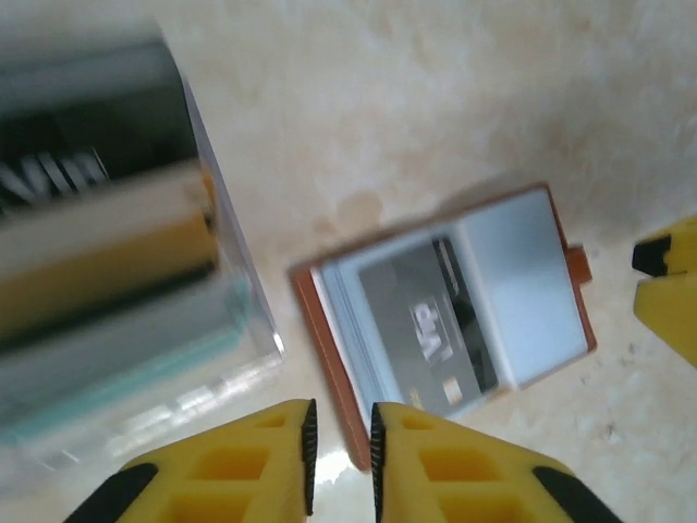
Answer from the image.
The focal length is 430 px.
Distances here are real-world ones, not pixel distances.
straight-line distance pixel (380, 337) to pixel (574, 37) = 24.0 cm.
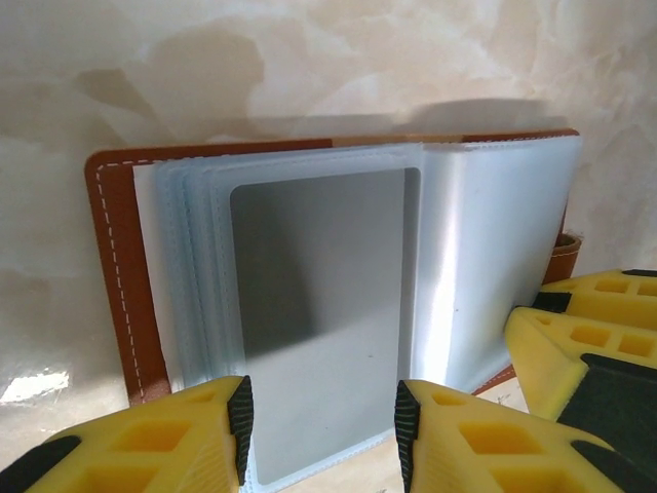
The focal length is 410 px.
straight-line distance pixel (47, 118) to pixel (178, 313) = 5.0 cm.
